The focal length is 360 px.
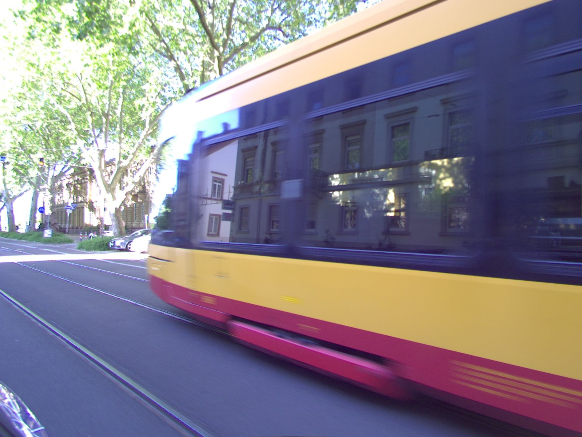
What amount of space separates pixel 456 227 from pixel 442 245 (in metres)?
0.30

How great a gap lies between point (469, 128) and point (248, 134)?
268 centimetres

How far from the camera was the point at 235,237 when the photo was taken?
4.00 m

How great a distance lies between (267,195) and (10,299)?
673 centimetres

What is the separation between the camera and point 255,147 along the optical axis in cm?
397

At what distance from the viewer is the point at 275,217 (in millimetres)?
4399

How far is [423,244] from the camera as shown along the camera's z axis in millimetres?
2499

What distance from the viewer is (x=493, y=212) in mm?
2332

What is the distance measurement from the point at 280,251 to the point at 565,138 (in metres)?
3.36

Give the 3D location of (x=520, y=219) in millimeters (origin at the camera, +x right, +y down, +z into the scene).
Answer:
(1481, 8, 2323)

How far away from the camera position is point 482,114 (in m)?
4.05

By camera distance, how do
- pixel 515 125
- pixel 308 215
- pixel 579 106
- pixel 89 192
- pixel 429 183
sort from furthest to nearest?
pixel 89 192 > pixel 515 125 > pixel 579 106 > pixel 308 215 > pixel 429 183

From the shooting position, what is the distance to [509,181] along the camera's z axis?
448 cm

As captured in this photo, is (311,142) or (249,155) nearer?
(249,155)

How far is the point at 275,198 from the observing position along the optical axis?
173 inches

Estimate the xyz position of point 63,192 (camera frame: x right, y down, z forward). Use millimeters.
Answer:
(-43158, -4712, 69417)

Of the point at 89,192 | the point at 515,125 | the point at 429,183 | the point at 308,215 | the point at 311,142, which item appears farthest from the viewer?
the point at 89,192

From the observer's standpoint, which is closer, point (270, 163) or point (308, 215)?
point (308, 215)

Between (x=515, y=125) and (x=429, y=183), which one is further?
(x=515, y=125)

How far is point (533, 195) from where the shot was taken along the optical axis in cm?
415

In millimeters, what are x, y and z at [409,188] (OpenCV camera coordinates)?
(869, -212, 2648)

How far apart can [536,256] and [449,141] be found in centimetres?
85

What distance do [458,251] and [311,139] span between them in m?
3.12
